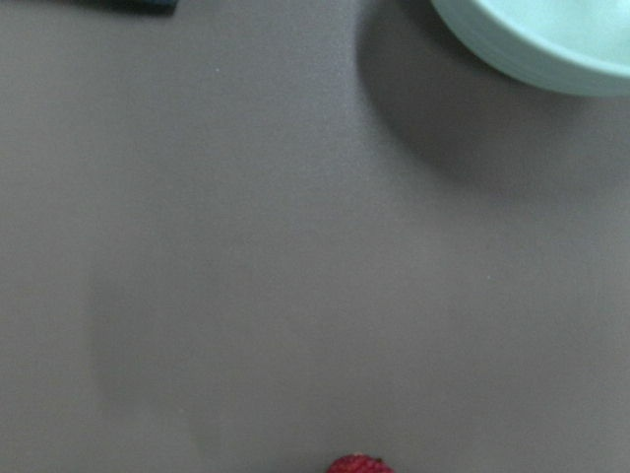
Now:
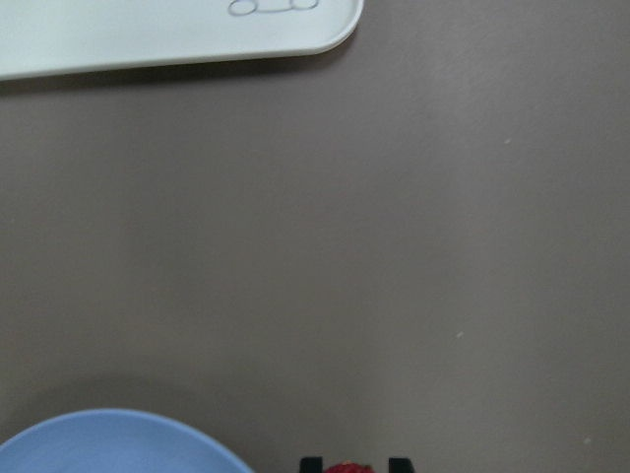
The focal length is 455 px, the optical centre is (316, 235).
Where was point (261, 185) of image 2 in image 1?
out of view
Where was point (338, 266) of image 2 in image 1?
out of view
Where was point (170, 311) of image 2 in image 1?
out of view
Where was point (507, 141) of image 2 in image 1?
out of view
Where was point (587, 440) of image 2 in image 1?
out of view
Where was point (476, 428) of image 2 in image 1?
out of view
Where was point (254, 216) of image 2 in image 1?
out of view
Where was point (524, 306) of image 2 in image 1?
out of view
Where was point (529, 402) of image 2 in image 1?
out of view
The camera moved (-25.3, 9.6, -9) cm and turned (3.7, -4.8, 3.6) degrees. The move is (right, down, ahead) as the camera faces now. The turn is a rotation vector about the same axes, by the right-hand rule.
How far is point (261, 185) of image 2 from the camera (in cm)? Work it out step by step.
Match in image 1: out of view, so can't triangulate
Depth: about 28.8 cm
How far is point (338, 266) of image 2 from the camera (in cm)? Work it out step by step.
Match in image 1: out of view, so can't triangulate
Depth: about 27.6 cm
